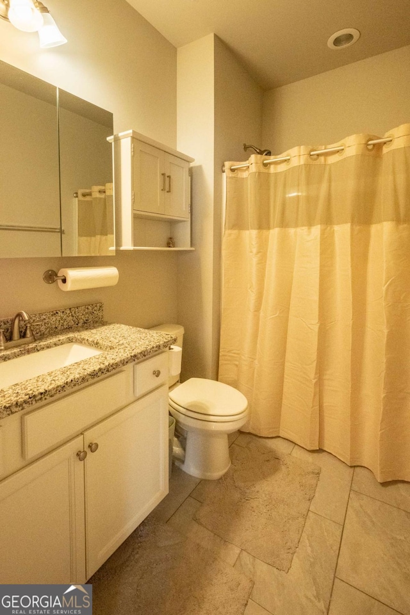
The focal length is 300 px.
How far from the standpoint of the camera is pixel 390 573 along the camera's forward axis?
46.4 inches

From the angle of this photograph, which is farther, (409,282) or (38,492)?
(409,282)

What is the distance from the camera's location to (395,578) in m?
1.16

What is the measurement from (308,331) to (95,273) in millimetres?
1228

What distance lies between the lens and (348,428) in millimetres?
1724

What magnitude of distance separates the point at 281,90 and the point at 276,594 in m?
3.06

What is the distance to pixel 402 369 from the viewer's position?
5.14 ft

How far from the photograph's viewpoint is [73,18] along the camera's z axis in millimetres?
1353

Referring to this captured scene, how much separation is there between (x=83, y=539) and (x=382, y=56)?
3059 mm

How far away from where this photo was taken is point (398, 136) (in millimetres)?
1440

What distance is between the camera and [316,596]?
43.3 inches

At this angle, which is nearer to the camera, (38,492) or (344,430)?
(38,492)

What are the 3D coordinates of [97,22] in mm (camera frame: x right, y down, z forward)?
(-524, -1382, 1458)

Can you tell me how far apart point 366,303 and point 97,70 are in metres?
1.83

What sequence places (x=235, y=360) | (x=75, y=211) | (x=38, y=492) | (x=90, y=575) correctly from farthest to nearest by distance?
(x=235, y=360)
(x=75, y=211)
(x=90, y=575)
(x=38, y=492)

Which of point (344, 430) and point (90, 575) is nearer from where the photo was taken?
point (90, 575)

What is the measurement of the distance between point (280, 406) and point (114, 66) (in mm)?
2175

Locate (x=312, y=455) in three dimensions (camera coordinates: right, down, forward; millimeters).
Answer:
(666, 911, 1854)

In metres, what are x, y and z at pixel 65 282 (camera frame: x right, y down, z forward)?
(-0.62, -0.11, 1.33)

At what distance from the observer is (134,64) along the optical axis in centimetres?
168

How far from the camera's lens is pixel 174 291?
2164mm

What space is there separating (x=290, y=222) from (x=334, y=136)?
94 centimetres

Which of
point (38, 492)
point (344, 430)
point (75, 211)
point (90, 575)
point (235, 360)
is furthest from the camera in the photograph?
point (235, 360)
